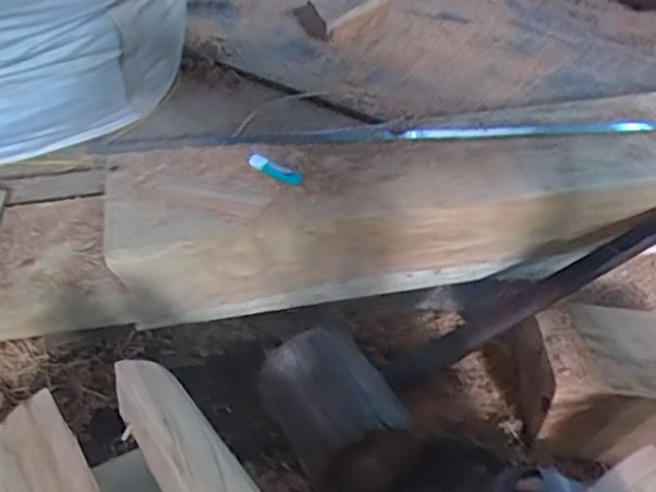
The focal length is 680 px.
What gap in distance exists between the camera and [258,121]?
69.06 inches

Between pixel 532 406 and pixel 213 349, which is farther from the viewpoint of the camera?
pixel 213 349

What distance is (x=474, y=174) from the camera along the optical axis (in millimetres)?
1149

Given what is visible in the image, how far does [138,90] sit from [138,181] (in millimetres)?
613

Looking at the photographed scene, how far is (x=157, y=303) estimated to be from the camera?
1.07 metres

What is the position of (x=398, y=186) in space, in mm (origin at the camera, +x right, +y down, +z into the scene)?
(116, -98, 1127)

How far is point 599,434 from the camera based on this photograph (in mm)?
999

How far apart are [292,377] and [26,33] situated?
73.9cm

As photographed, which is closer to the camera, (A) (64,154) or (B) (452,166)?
(B) (452,166)

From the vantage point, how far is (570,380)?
95.8 cm

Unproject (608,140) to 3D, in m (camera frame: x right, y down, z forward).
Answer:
(0.501, -0.188, 1.220)

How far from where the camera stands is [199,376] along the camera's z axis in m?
1.09

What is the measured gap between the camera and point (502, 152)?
3.952 ft

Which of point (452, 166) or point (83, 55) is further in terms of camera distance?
point (83, 55)

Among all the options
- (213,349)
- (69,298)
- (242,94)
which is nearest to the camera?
(69,298)

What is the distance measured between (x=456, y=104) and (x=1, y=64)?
1290 mm

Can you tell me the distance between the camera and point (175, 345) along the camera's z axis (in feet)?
3.74

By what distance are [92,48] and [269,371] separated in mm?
749

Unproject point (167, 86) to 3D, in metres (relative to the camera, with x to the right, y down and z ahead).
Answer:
(-0.427, -0.423, 1.816)

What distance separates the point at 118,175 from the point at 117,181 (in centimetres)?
1.6

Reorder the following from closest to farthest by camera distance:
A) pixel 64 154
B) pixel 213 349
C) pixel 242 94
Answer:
pixel 213 349
pixel 64 154
pixel 242 94

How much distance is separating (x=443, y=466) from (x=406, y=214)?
1.277 ft

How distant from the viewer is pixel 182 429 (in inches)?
23.06
